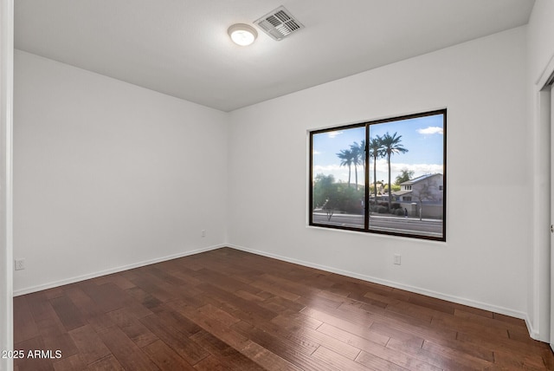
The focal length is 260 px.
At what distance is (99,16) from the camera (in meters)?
2.40

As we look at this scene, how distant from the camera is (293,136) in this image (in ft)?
14.2

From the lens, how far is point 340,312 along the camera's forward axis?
2.63 m

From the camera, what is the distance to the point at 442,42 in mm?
2809

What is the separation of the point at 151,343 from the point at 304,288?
177 centimetres

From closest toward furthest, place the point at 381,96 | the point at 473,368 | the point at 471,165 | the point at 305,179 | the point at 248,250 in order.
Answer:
the point at 473,368 < the point at 471,165 < the point at 381,96 < the point at 305,179 < the point at 248,250

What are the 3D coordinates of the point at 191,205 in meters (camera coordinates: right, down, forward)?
(-1.58, 0.36, 4.82)

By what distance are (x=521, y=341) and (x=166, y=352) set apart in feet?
9.43

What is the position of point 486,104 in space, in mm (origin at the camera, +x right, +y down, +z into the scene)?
(2156, -835, 2676)

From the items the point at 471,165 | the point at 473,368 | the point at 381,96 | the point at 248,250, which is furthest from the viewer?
the point at 248,250

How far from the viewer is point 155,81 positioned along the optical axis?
152 inches

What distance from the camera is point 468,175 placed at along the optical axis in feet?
9.07

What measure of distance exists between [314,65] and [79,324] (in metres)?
3.77

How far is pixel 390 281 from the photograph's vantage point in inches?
129

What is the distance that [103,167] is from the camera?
3.68m

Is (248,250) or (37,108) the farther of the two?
(248,250)

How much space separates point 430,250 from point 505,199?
892 millimetres

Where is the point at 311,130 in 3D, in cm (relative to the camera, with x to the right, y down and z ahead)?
(55, -88, 415)

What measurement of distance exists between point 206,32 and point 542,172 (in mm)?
3279

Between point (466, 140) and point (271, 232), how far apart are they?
312cm

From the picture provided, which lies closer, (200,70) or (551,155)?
(551,155)

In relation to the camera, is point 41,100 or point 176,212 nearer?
point 41,100

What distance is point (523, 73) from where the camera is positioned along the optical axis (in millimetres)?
2508
